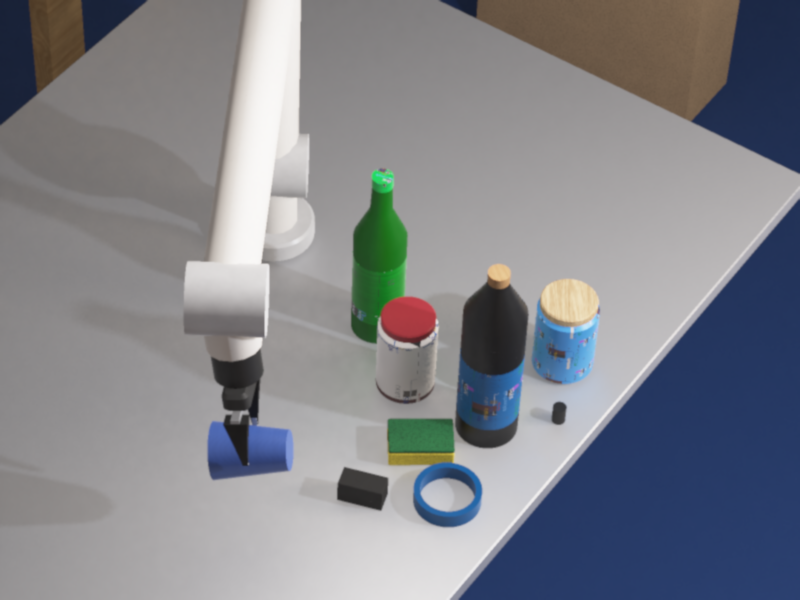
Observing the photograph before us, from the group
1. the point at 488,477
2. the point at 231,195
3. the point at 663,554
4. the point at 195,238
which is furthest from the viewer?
the point at 663,554

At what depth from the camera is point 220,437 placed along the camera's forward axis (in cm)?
347.6

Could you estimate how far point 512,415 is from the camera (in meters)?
3.69

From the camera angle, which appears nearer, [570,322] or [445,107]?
[570,322]

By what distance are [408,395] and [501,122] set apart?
600 mm

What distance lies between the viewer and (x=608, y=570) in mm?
4611

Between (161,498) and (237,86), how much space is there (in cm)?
57.3

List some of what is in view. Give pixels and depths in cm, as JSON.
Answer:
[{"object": "bottle", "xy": [377, 258], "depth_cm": 371.5}, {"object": "cup", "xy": [262, 452], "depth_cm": 346.9}]

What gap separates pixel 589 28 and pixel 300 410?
70.85 inches

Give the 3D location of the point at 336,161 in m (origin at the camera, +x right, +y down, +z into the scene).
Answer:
(-0.097, -0.211, 4.094)

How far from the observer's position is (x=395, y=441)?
3683 mm

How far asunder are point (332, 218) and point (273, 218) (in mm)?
129

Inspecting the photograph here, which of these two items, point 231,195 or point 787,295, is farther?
point 787,295

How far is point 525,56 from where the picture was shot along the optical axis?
14.004ft

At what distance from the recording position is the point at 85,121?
13.571 feet

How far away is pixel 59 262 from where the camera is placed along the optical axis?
3.93 m

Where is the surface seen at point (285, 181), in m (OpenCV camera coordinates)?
(-0.164, -0.170, 3.845)

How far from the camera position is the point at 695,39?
5.18 metres
